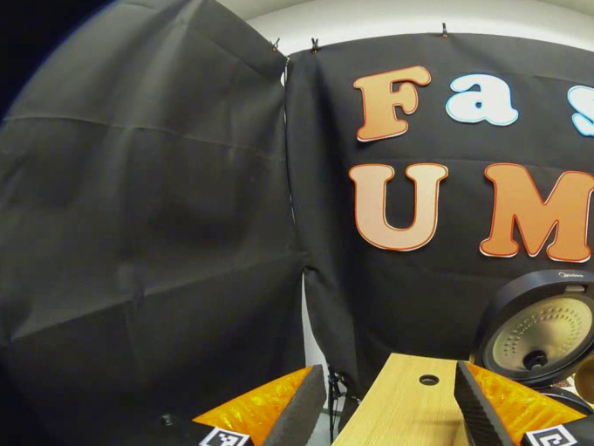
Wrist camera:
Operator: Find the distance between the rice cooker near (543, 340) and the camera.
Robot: approx. 24.2cm
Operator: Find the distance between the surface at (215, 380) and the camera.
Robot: approx. 63.3cm
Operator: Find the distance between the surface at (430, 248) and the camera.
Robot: approx. 77.0cm
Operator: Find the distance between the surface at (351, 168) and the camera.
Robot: approx. 93.0cm
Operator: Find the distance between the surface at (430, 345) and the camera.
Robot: approx. 75.7cm
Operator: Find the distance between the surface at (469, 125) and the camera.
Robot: approx. 71.1cm
